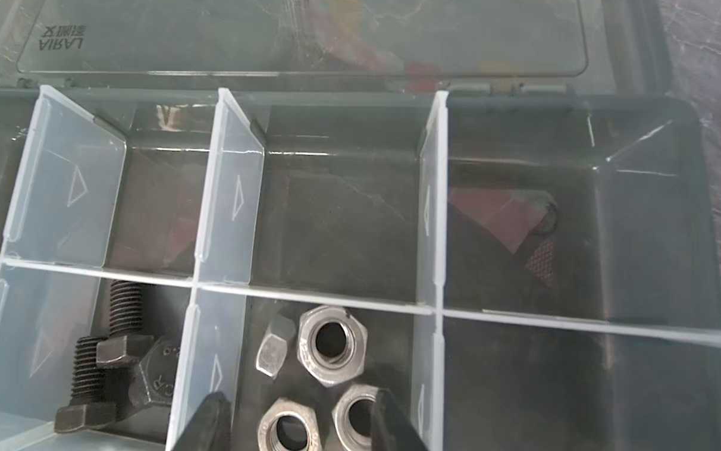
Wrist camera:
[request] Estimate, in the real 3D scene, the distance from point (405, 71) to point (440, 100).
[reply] 7 cm
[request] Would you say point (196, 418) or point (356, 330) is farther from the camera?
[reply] point (356, 330)
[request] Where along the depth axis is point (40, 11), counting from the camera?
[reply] 18 cm
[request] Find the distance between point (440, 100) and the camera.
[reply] 13 cm
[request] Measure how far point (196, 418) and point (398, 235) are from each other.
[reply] 11 cm
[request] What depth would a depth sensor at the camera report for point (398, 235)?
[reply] 18 cm
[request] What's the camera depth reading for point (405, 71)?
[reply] 19 cm
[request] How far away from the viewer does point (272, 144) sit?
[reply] 18 cm
